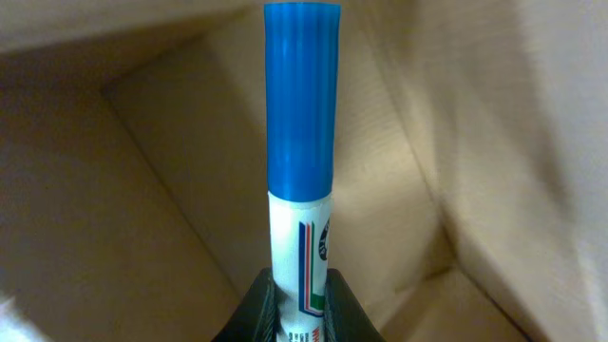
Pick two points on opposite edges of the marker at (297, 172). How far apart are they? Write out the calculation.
Physical size: about 1.4 cm
Endpoints: (268, 172), (332, 172)
Size in the image = 332 - 268 = 64 px
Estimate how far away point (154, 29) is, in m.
0.123
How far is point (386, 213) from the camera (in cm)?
17.8
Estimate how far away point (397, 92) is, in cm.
15.3
